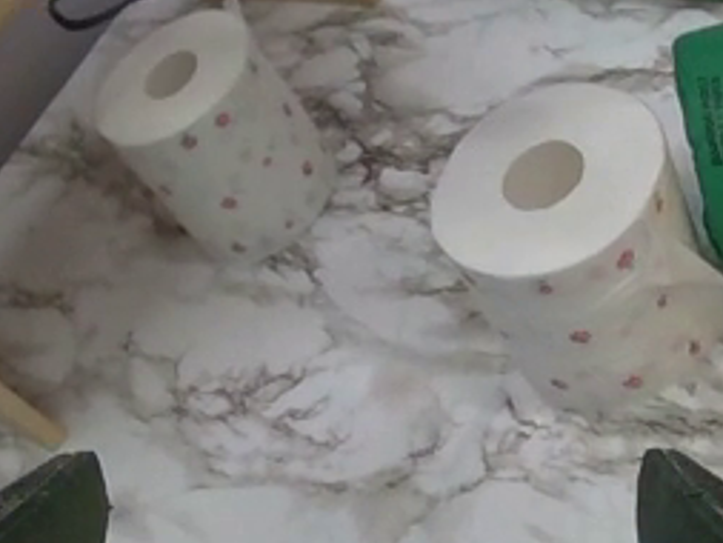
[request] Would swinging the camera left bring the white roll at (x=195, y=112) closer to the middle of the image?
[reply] yes
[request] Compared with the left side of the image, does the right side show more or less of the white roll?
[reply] less
